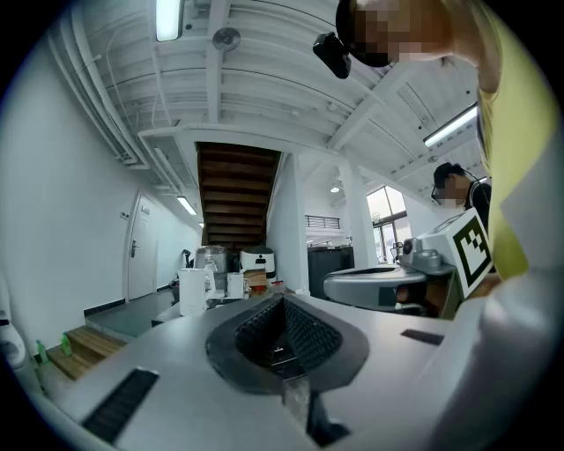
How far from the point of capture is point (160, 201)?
8.445ft

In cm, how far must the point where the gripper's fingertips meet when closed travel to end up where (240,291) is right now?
171.9

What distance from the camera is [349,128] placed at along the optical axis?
4.628 ft

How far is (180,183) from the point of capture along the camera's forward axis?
226.4cm

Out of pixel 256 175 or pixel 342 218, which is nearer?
pixel 256 175

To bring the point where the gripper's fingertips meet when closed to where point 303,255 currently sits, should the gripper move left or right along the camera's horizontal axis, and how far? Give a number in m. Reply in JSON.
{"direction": "right", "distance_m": 0.246}

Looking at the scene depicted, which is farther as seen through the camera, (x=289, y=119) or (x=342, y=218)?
(x=342, y=218)

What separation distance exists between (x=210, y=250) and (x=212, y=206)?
0.92m

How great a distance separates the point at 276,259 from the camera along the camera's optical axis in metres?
2.36

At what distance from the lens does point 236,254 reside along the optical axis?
9.312 ft

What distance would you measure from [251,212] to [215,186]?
86.3 centimetres

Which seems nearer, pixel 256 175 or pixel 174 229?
pixel 256 175

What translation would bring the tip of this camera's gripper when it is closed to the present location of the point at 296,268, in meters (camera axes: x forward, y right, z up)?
(1.446, 0.172, -0.442)

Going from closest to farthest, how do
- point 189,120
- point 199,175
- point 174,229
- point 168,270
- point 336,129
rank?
point 189,120 → point 336,129 → point 199,175 → point 168,270 → point 174,229

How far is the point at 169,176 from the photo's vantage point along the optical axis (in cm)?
199.7

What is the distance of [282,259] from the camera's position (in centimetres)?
205.4

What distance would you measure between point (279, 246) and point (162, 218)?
3.09 meters

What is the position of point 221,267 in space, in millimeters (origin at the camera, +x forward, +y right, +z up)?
(1910, -928, -623)

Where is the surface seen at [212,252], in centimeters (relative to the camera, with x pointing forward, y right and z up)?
(191.9, -107.2, -39.3)

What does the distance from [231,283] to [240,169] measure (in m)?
1.71

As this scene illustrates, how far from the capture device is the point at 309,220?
564.0 centimetres

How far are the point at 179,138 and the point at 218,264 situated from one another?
190.2 centimetres

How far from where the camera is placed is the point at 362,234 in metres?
1.62

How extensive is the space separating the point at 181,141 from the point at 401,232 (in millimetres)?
8321

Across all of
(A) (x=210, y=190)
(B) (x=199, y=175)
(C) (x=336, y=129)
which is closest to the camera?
(C) (x=336, y=129)

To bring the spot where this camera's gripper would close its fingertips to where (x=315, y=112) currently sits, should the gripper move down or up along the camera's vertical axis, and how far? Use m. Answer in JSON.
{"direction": "up", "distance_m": 1.547}

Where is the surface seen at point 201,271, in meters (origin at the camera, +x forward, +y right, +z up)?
(0.648, -0.442, -0.246)
